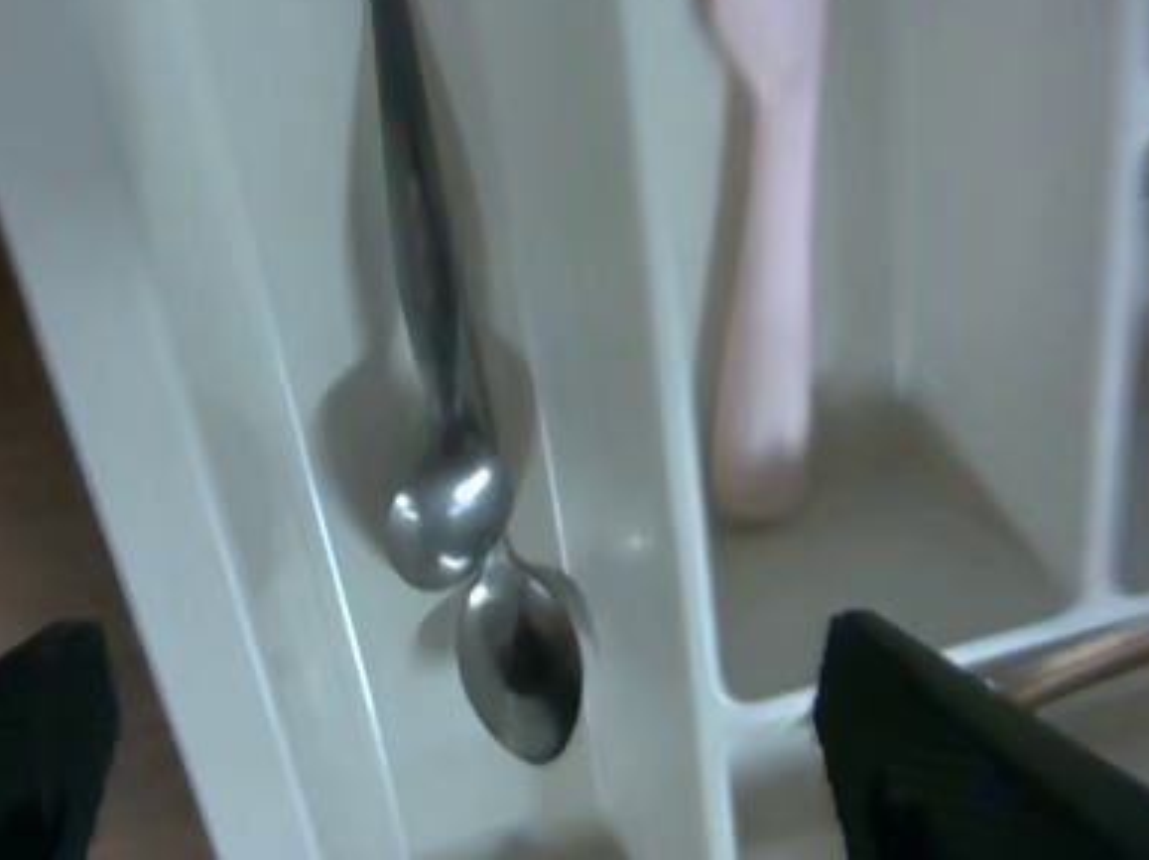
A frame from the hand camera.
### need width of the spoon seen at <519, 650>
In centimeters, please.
Best guess: 2.7 cm.

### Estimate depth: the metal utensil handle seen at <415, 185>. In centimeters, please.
Roughly 18.4 cm from the viewpoint.

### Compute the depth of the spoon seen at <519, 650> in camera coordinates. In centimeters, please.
It's roughly 21.9 cm from the lens.

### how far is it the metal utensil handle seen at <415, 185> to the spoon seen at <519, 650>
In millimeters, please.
Somewhere around 108 mm.

